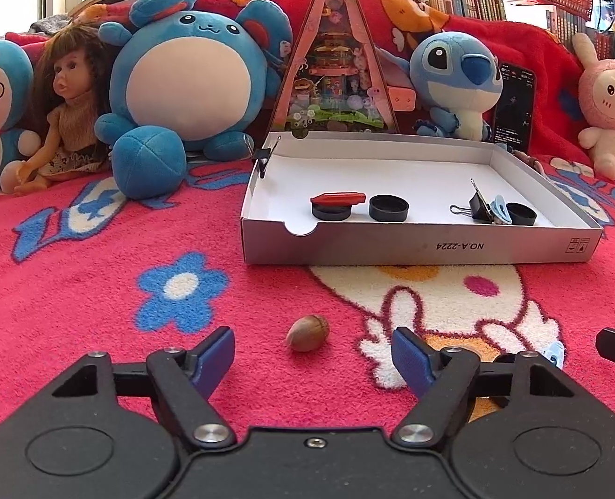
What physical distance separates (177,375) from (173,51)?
1.227ft

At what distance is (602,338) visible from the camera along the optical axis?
14.7 centimetres

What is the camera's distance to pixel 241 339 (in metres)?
0.18

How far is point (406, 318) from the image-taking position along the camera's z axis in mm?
196

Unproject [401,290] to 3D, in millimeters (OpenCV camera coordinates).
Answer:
(60, 26, 216)

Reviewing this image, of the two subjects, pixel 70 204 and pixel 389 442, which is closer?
pixel 389 442

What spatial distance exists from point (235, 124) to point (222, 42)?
0.11 m

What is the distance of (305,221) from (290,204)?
33mm

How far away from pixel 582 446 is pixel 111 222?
342mm

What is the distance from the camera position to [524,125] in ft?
1.65

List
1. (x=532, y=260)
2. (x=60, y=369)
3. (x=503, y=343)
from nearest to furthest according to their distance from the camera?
1. (x=60, y=369)
2. (x=503, y=343)
3. (x=532, y=260)

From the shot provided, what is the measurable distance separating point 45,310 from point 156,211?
0.14 meters

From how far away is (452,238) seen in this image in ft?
0.73

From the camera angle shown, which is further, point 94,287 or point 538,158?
point 538,158

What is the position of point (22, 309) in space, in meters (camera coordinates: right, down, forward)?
(-0.203, 0.043, 0.183)

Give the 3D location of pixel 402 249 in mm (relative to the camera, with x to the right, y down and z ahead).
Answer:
(64, 0, 229)

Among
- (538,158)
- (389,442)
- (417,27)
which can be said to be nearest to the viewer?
(389,442)

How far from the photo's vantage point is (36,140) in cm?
38.2

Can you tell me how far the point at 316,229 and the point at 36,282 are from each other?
0.22 metres

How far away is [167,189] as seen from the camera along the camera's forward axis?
1.062 ft

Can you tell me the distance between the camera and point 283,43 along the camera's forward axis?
40.0 cm

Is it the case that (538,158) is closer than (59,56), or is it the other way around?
(59,56)

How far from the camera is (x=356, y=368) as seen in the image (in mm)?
167
